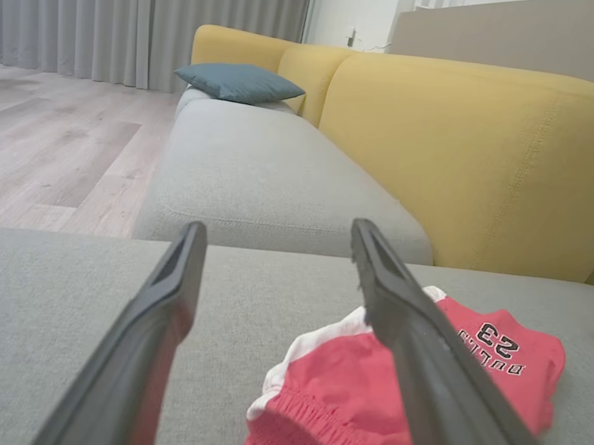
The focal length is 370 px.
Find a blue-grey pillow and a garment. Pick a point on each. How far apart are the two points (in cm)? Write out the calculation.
Blue-grey pillow: pixel (243, 84), depth ≈ 166.1 cm
Garment: pixel (327, 409), depth ≈ 20.3 cm
Difference across the image ≈ 66.1 cm
Depth difference = 166.1 - 20.3 = 145.8 cm
Distance = √(difference across the image² + depth difference²) = √(66.1² + 145.8²) = 160.1 cm
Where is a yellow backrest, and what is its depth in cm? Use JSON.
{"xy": [505, 150], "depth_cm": 64.0}
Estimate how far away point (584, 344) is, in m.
0.398
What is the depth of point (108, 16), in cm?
325.8
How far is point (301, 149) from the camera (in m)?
1.012
